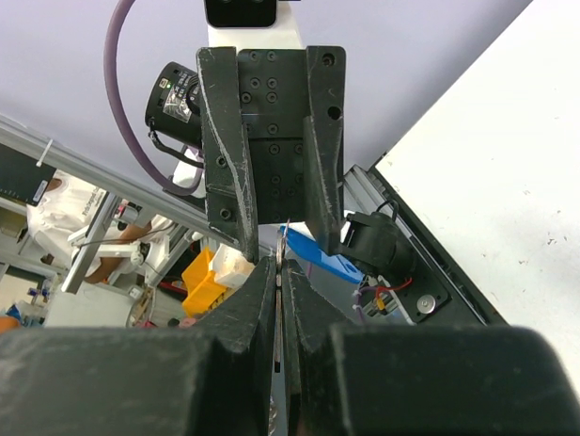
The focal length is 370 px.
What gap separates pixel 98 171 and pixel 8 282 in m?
2.569

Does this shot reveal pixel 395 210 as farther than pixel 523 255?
Yes

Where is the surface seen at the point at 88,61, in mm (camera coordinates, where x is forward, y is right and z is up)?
(583, -322, 250)

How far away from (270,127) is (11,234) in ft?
9.748

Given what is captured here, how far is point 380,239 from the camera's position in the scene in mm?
529

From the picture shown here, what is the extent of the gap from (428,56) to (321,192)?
0.686m

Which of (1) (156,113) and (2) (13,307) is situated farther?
(2) (13,307)

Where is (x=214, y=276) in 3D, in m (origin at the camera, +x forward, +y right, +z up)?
(0.968, -0.197, -0.153)

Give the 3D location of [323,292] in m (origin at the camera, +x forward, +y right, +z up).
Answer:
(0.748, 0.068, -0.150)

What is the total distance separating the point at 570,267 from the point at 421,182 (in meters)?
0.282

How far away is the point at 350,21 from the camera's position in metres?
0.654

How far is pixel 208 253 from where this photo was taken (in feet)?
3.361

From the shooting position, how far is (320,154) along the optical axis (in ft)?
0.590

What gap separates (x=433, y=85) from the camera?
0.768 m

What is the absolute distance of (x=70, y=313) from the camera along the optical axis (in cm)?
243.7

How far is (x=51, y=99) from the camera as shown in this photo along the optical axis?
0.602 metres

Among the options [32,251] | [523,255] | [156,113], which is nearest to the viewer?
[156,113]

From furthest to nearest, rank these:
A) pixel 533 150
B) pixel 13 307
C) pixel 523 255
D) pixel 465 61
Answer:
pixel 13 307 > pixel 465 61 > pixel 533 150 > pixel 523 255

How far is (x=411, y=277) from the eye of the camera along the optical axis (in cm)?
60.0

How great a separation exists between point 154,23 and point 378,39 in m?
0.394

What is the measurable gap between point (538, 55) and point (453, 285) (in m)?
0.412

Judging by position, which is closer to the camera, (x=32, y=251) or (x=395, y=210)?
(x=395, y=210)

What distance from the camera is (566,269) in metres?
0.450
